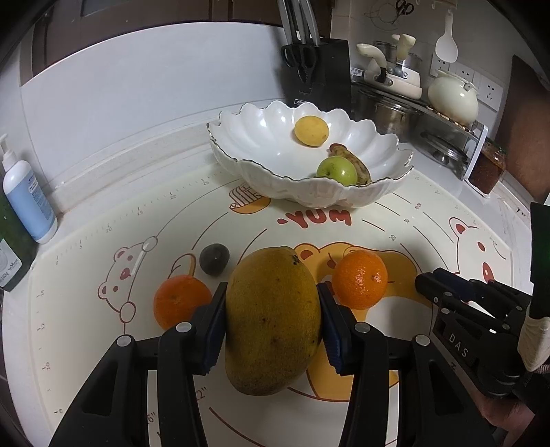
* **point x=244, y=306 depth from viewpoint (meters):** 0.090
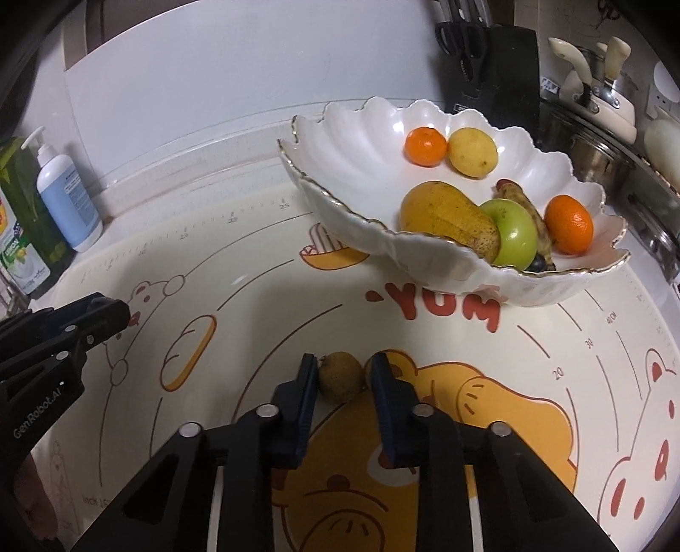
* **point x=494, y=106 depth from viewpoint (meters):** 0.224
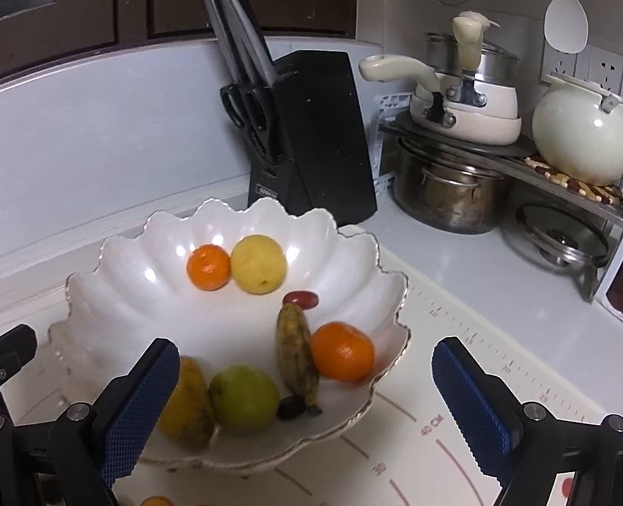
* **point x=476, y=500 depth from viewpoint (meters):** 0.170
